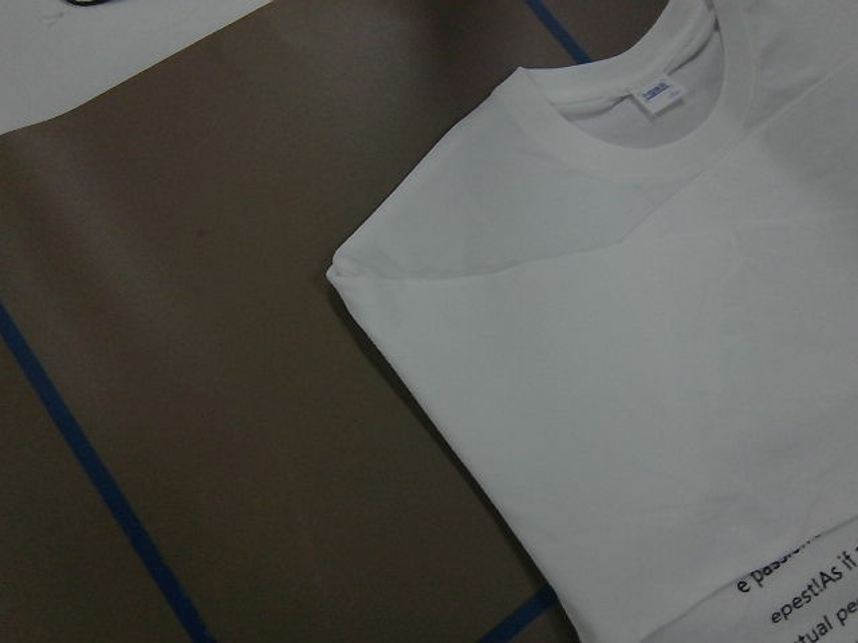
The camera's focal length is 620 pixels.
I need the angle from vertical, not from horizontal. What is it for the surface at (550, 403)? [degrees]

88 deg

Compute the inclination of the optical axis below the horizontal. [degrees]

76 deg

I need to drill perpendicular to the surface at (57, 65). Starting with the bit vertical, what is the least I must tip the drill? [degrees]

5 deg

